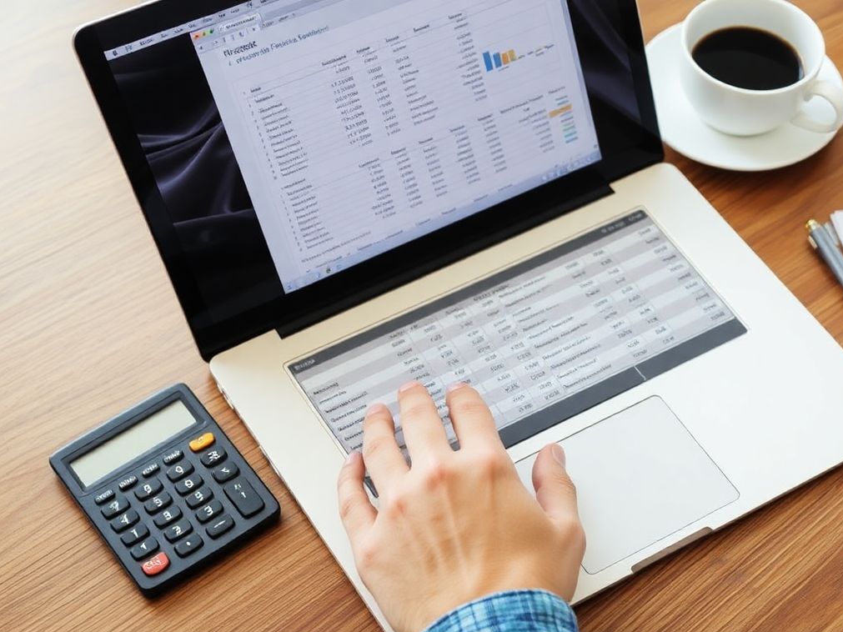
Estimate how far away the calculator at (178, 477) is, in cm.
70.4
